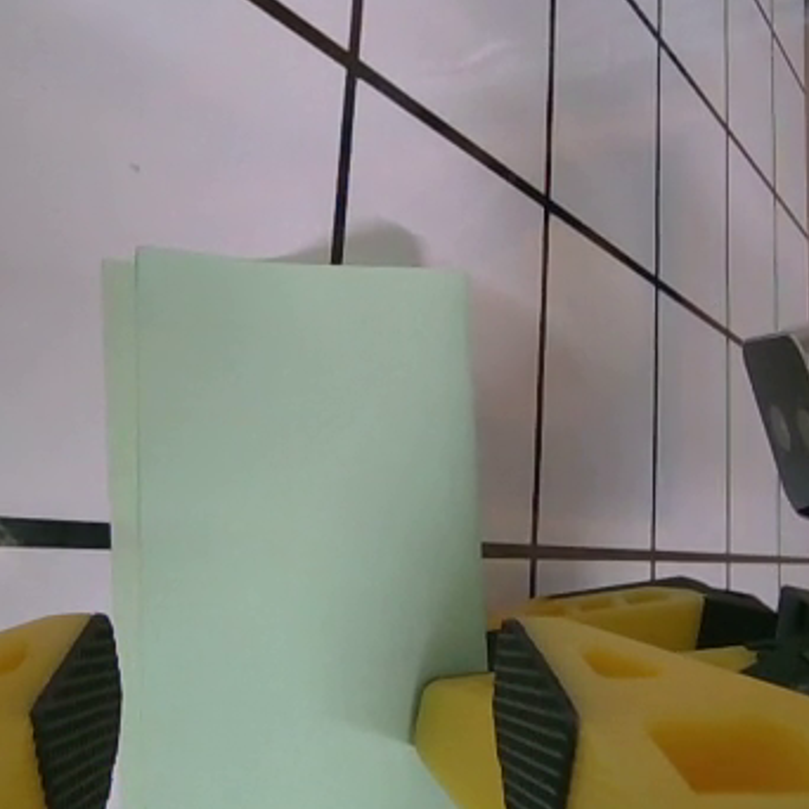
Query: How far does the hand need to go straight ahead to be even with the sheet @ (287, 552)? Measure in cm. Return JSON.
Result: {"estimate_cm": 6.7}
